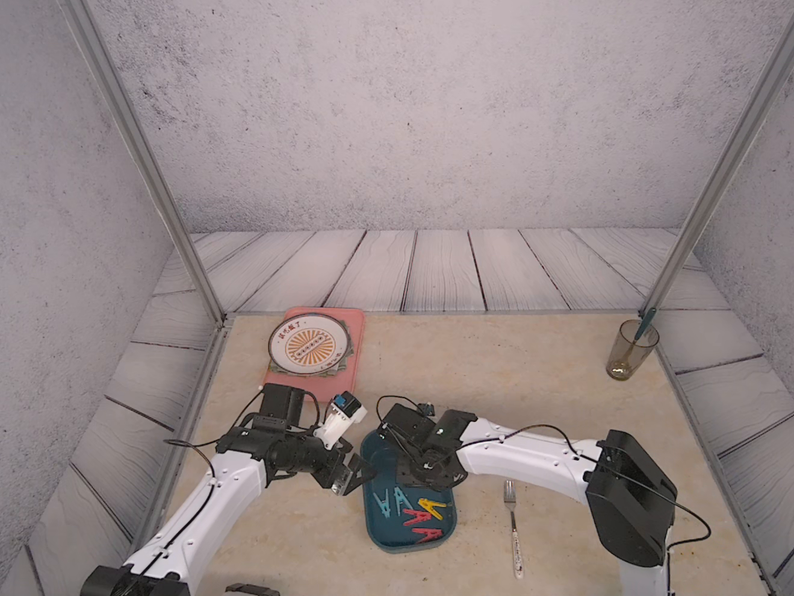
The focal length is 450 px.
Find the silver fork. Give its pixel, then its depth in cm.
(510, 499), 90.5 cm
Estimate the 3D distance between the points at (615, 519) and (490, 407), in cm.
57.6
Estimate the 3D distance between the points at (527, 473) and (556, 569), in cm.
38.4
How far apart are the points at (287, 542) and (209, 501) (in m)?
0.403
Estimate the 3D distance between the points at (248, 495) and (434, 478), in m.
0.302
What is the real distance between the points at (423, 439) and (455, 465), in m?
0.078
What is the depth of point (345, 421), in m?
0.742
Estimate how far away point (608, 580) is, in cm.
80.9
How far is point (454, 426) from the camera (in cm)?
63.6
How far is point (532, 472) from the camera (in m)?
0.540
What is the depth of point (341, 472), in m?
0.726
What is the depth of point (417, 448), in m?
0.671
